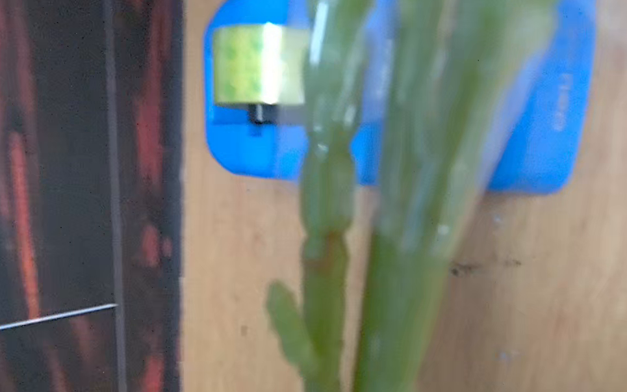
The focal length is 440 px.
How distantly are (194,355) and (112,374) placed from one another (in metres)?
0.075

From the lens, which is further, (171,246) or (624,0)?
(171,246)

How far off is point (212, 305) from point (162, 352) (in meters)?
0.105

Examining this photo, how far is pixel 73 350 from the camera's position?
31.5 centimetres

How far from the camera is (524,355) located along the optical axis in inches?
4.47

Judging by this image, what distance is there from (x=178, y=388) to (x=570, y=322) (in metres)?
0.341

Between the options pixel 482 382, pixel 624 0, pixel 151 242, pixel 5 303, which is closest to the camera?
pixel 624 0

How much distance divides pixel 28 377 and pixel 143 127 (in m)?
0.180

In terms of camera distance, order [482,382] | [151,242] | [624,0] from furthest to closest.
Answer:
1. [151,242]
2. [482,382]
3. [624,0]

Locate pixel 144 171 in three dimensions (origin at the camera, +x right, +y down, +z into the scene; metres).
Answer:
(-0.120, -0.015, 0.323)

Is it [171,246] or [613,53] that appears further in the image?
[171,246]

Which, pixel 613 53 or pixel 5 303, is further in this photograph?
pixel 5 303

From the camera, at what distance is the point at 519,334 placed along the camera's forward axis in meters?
0.114

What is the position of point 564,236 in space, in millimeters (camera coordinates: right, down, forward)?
(62, 10, 105)

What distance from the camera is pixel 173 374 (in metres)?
0.362

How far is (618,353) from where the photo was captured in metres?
0.096

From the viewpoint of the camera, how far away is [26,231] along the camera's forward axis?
28.7cm

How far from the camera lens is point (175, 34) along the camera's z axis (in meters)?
0.321

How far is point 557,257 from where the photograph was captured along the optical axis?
0.106 m

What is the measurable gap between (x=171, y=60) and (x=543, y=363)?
0.297 m

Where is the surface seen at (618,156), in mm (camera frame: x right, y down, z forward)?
(69, -8, 96)

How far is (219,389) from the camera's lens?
27.9cm
